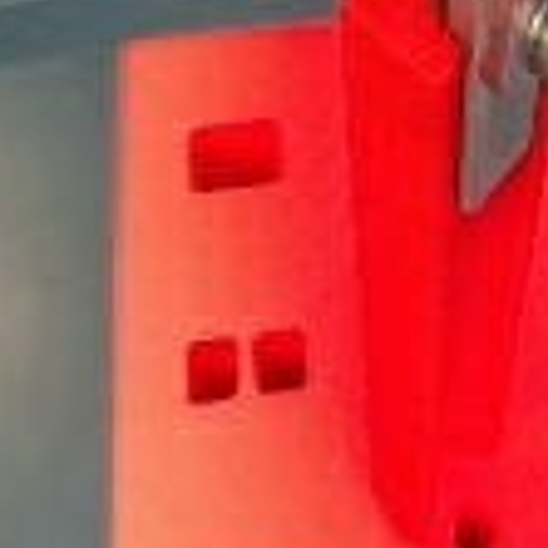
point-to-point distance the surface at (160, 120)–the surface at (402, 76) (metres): 0.21
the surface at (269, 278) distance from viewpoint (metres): 0.30
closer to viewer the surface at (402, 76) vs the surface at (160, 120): surface at (402, 76)
